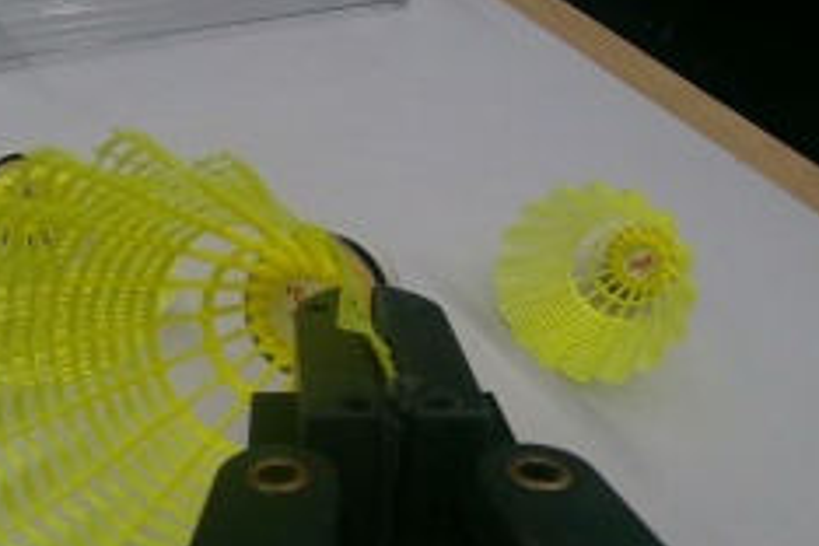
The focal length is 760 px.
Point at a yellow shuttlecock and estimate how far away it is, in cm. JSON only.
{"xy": [596, 292], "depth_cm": 28.1}
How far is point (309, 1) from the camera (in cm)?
40.8
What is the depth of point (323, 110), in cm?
34.2
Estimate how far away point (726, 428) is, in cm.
25.8
